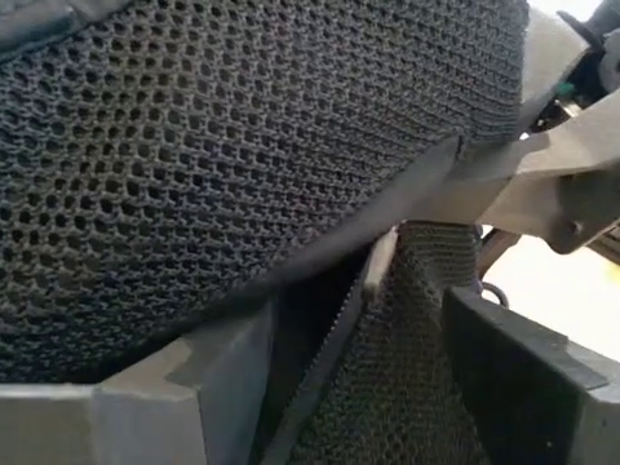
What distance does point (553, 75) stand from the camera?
13.7cm

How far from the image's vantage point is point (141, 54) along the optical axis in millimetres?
73

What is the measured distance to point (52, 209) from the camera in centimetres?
6.9

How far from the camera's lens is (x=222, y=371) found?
6.8 centimetres

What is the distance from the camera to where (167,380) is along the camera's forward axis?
60mm

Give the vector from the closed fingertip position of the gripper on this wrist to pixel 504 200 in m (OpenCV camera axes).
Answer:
(0.047, -0.029, 0.014)

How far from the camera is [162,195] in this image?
73 mm

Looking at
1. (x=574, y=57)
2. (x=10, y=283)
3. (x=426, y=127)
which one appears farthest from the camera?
(x=574, y=57)

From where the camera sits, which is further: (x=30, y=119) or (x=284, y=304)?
(x=284, y=304)

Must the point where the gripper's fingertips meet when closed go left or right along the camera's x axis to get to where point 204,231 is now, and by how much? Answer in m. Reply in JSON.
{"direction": "left", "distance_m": 0.030}

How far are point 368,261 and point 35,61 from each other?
0.249 ft

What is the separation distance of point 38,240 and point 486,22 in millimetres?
107

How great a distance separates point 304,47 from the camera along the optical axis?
8.1 cm

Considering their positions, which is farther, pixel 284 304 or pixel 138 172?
pixel 284 304

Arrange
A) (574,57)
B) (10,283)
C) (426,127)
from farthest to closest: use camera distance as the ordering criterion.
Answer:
(574,57) > (426,127) > (10,283)

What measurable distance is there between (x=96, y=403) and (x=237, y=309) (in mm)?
51

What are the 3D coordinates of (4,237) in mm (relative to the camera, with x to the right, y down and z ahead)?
(-51, 1, 69)

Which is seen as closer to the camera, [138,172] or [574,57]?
[138,172]

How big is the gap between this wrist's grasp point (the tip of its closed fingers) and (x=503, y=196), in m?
0.06

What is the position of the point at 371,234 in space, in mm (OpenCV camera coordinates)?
(14, 0, 97)

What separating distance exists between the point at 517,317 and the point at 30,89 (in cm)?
9.6

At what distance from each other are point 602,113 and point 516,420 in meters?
0.11

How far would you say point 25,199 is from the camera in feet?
0.23

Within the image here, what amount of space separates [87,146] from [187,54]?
0.078 ft

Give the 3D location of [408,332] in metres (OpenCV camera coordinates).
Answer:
(0.023, 0.024, 0.098)

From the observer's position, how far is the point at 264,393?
9.8cm

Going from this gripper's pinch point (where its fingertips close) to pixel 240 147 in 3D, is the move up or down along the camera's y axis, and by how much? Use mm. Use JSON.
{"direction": "up", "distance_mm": 36}
